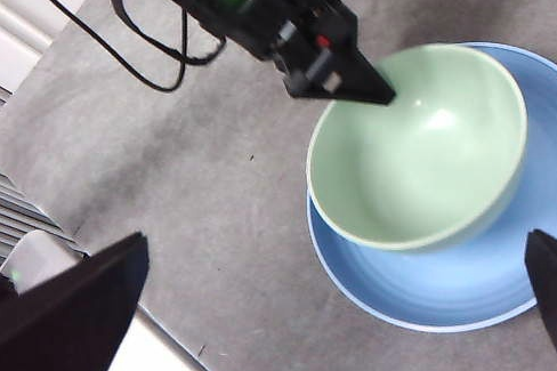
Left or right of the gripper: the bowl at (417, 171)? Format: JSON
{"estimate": "right"}
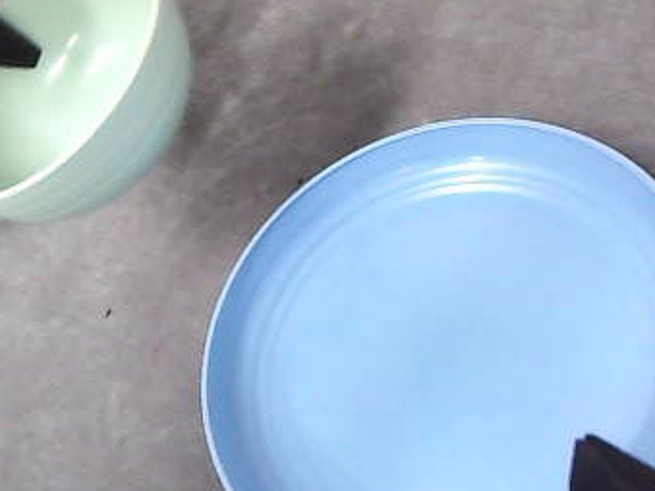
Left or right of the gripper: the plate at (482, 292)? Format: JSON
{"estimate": "right"}
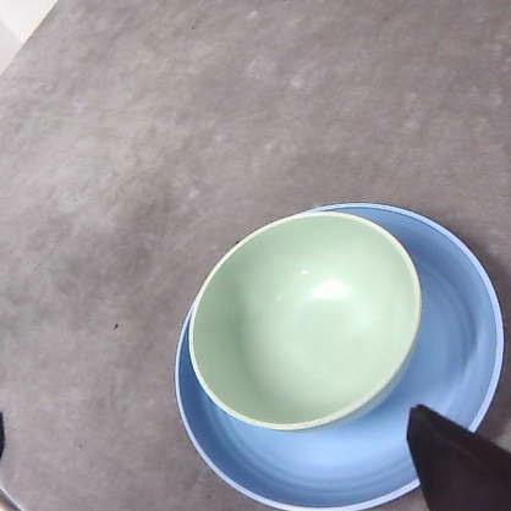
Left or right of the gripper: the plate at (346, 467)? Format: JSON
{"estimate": "right"}
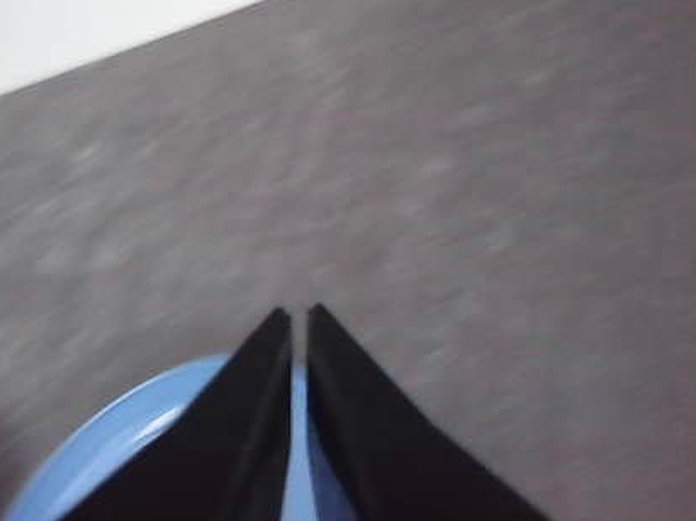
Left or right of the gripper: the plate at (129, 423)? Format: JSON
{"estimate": "left"}
